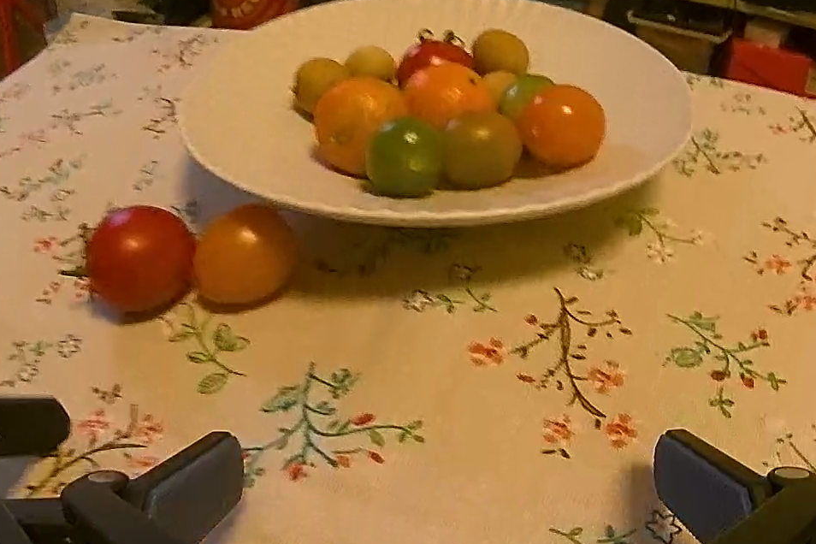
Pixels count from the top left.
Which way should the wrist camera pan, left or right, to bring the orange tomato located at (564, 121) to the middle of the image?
Right

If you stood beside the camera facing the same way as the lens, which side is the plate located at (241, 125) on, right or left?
Left

